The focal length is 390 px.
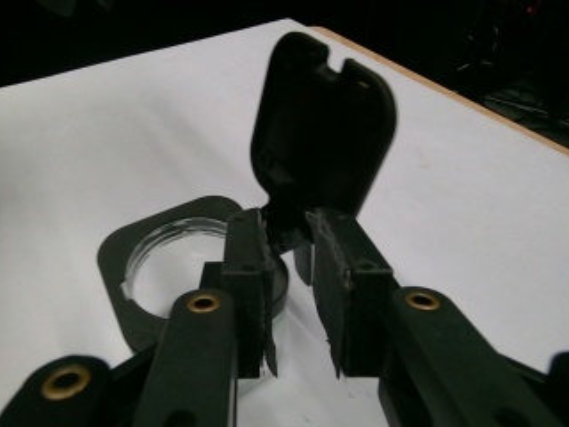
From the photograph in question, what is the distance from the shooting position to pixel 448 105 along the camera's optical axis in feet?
1.434

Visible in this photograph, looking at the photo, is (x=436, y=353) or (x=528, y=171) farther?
(x=528, y=171)

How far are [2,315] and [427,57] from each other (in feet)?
5.390

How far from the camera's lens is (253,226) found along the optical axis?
0.098 m

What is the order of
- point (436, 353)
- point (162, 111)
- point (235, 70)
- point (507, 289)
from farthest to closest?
point (235, 70)
point (162, 111)
point (507, 289)
point (436, 353)

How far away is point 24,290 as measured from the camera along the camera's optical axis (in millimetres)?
246

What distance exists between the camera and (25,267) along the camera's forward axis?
0.258 meters

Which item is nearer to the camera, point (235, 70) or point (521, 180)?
point (521, 180)

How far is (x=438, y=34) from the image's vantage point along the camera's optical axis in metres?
1.498

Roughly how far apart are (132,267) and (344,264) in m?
0.122

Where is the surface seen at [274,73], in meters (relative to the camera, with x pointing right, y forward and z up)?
(-0.005, 0.168, 0.061)

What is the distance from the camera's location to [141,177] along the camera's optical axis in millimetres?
330

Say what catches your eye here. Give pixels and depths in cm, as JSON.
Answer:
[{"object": "lid", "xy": [324, 125], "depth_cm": 15.0}]

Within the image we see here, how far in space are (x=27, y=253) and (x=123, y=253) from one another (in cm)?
14.7

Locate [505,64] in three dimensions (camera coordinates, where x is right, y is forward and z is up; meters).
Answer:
(0.954, 1.739, 0.644)

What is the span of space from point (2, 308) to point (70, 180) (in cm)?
12.5

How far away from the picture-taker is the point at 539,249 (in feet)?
0.975

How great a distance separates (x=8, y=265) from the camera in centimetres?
25.8
